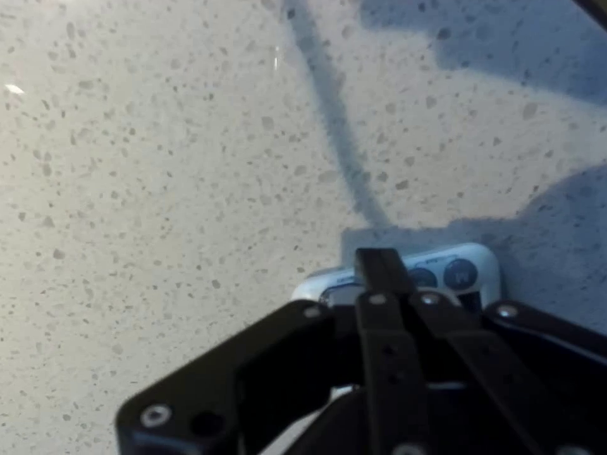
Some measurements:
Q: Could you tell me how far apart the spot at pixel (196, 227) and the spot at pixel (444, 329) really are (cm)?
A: 10.3
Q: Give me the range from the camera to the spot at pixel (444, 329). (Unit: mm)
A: 112
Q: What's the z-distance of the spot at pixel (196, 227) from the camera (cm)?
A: 17.9
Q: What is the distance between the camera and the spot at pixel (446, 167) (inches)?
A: 6.8
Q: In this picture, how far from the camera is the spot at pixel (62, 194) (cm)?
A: 17.1
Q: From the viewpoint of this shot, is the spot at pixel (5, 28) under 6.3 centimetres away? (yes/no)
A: no
